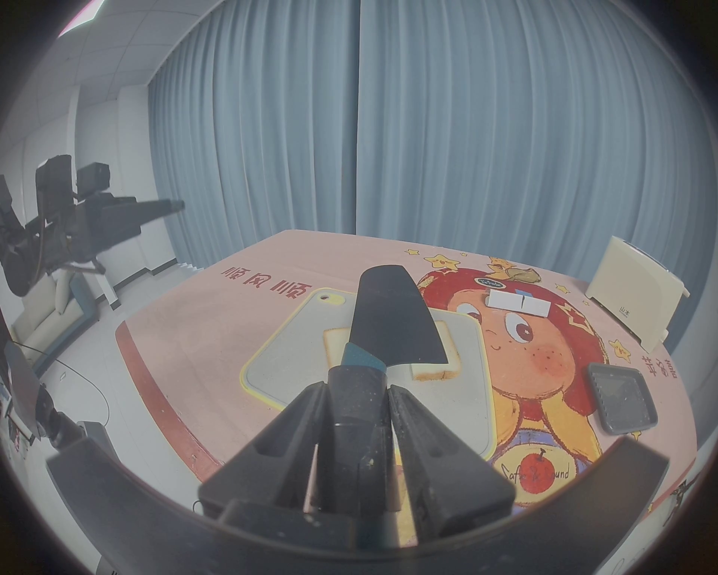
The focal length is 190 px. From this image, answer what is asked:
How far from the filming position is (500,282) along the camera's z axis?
13.64 inches

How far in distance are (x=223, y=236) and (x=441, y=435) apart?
205.1 cm

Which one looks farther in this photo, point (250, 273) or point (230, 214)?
point (230, 214)

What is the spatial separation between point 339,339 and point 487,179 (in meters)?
0.957

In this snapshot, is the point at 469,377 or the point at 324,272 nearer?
the point at 469,377

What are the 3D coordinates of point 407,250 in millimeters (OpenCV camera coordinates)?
(125, -93, 478)

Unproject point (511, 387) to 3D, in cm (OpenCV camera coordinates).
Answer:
(16.4, 10.8, 16.1)

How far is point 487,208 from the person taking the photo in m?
0.776

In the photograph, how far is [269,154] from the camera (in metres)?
1.041

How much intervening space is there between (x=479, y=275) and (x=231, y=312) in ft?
1.545

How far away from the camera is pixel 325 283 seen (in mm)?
343

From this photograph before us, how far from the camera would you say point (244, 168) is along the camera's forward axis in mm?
1142

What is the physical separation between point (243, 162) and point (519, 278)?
1.660 m

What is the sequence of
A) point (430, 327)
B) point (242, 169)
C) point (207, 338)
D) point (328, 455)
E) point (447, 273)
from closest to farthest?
1. point (328, 455)
2. point (430, 327)
3. point (207, 338)
4. point (447, 273)
5. point (242, 169)

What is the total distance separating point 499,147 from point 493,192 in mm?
213

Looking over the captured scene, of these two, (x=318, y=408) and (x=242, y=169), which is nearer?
(x=318, y=408)

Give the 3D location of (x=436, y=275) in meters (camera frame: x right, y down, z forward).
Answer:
(0.157, -0.024, 0.371)

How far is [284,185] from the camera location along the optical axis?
3.675ft

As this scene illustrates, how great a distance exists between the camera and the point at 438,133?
71.2 cm

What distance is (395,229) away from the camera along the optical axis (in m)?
0.997

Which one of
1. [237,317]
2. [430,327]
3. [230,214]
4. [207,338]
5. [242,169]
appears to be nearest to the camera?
[430,327]

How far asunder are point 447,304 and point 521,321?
0.412 ft

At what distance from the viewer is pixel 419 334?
0.405ft
